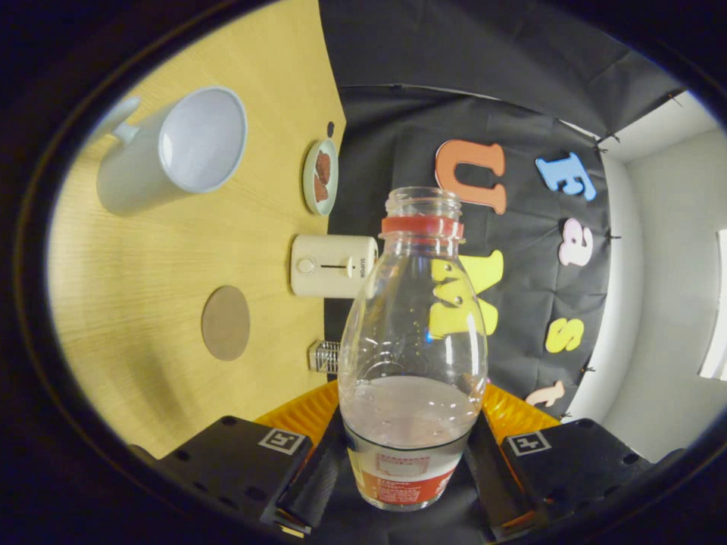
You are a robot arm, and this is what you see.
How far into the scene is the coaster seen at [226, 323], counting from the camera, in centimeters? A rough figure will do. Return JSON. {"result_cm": 27}
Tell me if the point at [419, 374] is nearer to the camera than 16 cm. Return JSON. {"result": true}
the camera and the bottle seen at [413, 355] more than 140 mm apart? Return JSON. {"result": false}
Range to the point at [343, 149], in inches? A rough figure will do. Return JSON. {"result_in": 30}
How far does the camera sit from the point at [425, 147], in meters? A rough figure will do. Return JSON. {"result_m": 0.77}
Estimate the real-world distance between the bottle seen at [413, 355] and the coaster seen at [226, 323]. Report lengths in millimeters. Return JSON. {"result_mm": 276}
